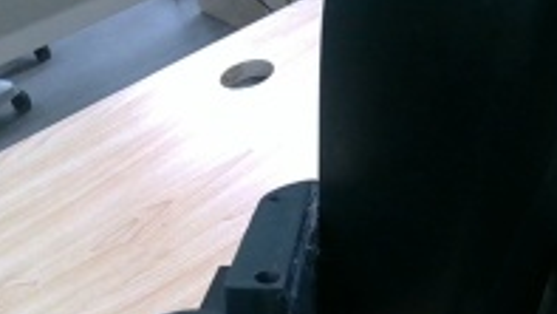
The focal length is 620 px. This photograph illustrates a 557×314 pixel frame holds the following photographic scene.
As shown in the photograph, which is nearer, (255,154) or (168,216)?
(168,216)

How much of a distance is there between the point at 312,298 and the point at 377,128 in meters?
0.03

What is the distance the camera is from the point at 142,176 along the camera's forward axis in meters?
0.48

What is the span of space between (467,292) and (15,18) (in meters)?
1.54

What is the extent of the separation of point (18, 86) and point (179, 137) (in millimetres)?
1759

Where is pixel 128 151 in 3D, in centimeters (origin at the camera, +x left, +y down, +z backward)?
(11.7, -0.4, -51.2)

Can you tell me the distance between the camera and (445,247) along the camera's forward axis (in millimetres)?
74

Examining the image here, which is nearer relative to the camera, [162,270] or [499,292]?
[499,292]

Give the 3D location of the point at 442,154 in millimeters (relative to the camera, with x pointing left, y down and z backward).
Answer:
(-19, 0, -71)

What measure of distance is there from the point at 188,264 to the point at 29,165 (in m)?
0.21

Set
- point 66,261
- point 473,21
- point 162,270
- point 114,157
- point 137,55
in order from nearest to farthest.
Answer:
point 473,21 → point 162,270 → point 66,261 → point 114,157 → point 137,55

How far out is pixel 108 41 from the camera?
2231 mm

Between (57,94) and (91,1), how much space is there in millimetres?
524

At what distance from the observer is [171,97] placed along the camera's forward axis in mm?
567

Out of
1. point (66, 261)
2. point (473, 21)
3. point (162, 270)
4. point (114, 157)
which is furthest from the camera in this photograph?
point (114, 157)

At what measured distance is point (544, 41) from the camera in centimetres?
6.3

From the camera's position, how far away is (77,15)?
60.69 inches

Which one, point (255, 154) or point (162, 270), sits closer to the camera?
point (162, 270)

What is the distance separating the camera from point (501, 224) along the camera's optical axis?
0.07 m

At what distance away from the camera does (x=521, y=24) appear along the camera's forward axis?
0.205 feet

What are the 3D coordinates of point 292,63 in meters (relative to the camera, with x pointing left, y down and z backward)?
(-0.015, -0.084, -0.568)

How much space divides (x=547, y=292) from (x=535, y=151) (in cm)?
2.9

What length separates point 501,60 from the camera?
64mm
